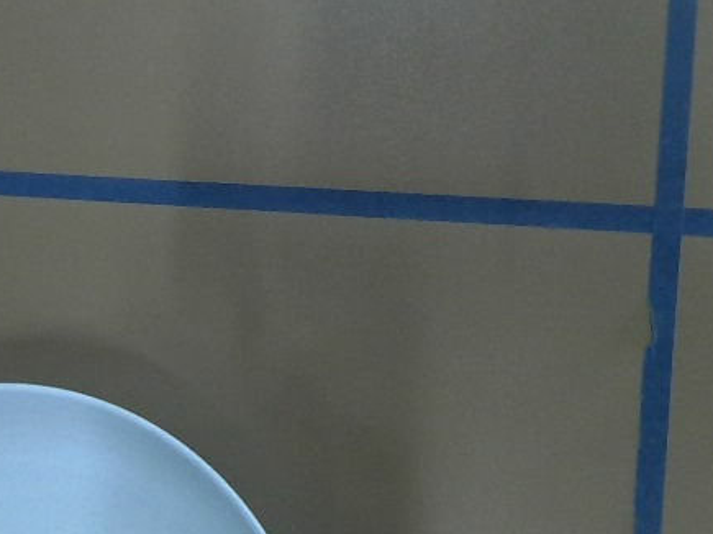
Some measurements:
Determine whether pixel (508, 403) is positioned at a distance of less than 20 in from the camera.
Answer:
Yes
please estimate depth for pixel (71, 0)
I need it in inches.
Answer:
About 11.7 in
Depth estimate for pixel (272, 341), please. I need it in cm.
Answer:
About 29.1 cm
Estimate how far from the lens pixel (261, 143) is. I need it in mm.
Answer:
About 292 mm
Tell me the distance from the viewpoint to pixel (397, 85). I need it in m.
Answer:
About 0.291 m
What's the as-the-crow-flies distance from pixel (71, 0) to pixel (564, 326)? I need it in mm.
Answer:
About 231 mm
